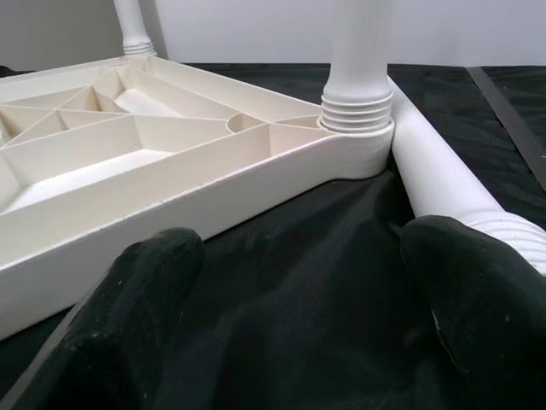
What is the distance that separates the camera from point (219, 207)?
0.594ft

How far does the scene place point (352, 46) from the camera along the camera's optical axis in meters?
0.202

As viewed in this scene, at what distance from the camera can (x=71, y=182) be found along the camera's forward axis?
261 mm

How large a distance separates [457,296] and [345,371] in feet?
0.199

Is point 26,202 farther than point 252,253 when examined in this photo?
Yes

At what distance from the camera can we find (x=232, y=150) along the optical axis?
0.229m

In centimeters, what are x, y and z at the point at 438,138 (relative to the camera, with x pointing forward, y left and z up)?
(20.7, -9.7, 3.7)

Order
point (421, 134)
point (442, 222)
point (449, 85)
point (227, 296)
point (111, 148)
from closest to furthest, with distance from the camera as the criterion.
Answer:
point (442, 222) → point (227, 296) → point (421, 134) → point (111, 148) → point (449, 85)

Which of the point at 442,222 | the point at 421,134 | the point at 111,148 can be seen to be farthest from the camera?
the point at 111,148

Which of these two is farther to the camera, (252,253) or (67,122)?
(67,122)

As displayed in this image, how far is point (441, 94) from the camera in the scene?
1.292 ft

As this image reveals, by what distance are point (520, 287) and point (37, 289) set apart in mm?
162

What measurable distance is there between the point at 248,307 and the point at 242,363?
2.6cm

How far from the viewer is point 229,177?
0.578 feet

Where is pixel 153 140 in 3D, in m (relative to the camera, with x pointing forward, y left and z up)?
(0.292, 0.102, 0.051)

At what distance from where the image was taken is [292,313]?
14.2 centimetres

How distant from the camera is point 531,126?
0.971 feet

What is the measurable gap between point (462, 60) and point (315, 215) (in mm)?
428

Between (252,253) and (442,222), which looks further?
(252,253)

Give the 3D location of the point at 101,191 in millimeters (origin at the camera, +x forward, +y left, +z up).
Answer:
(183, 91, 5)

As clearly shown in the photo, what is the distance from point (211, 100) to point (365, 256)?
207mm

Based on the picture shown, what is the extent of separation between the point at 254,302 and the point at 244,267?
2.2 cm

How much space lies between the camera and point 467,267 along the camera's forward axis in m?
0.071
